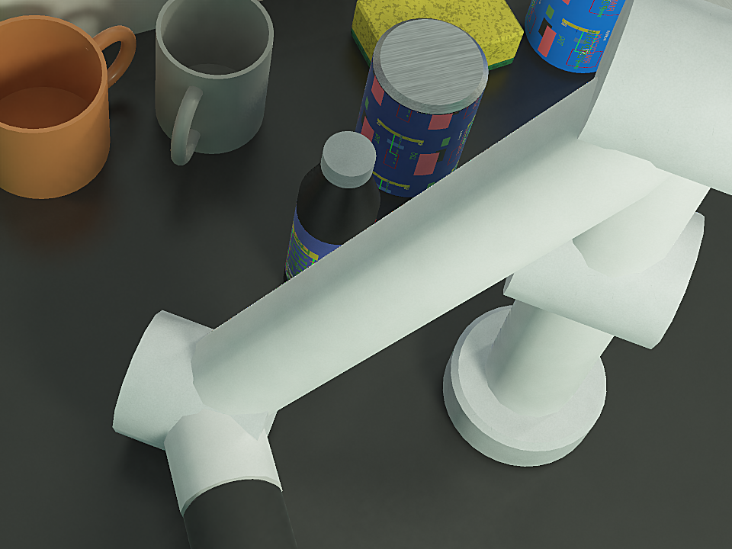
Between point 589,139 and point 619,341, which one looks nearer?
point 589,139

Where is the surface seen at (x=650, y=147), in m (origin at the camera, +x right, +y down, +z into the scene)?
(0.122, -0.054, 0.606)

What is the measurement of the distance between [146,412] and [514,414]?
0.741ft

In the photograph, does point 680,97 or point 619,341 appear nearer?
point 680,97

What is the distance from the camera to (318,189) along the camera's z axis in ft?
2.664

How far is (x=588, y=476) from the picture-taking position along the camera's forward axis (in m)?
0.891

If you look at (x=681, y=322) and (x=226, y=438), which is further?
(x=681, y=322)

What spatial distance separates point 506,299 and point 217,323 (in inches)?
7.59

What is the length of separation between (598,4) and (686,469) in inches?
12.49

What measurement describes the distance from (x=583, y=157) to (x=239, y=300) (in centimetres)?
34.4

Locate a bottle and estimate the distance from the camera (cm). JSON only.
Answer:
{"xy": [333, 201], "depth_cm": 81.0}

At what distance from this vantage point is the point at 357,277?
71.2 centimetres

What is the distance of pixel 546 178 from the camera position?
2.105 feet

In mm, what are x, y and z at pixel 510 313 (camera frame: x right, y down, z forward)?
(84, 23, 823)

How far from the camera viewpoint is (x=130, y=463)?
85.4 centimetres

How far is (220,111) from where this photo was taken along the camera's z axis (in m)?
0.919

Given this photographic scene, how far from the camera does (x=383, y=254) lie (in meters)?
0.703

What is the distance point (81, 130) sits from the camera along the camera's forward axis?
0.880 m
